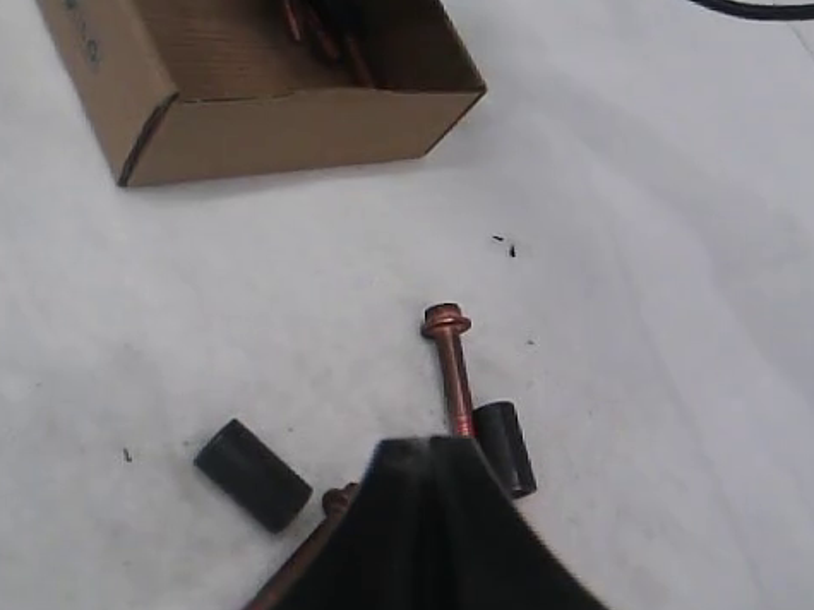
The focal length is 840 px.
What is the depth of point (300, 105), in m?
0.298
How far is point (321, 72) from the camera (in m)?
0.383
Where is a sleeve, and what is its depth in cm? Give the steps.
Position in the image: (506, 449)
Endpoints: (489, 402), (518, 498)
Apparent size = √((518 - 489)² + (498 - 402)²) = 100 px
Physical size ≈ 3.6 cm
Distance = focal length × physical size / apparent size = 840 × 3.6 / 100 = 30.2 cm
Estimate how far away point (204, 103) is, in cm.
27.0
